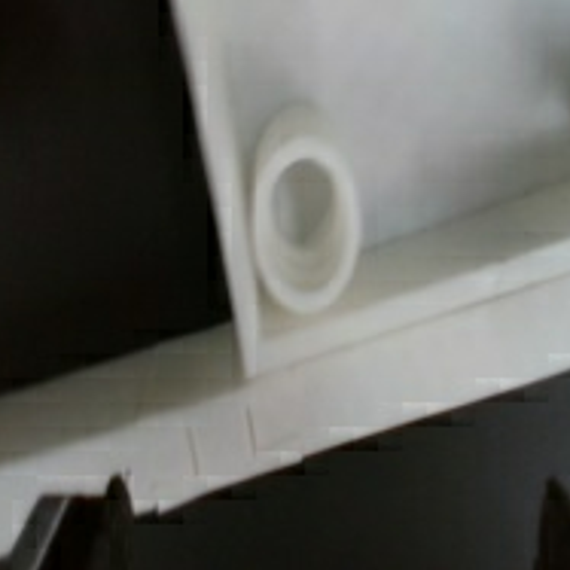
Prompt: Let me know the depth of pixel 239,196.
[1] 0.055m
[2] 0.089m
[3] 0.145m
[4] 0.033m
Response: 3

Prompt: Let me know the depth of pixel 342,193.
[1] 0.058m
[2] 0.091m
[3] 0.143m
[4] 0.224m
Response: 3

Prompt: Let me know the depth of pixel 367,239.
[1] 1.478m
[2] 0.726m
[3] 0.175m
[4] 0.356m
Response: 3

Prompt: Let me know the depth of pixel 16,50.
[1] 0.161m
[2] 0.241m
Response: 1

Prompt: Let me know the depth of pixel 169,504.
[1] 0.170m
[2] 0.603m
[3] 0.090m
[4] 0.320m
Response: 1

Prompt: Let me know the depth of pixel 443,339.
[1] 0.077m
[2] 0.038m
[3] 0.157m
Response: 3

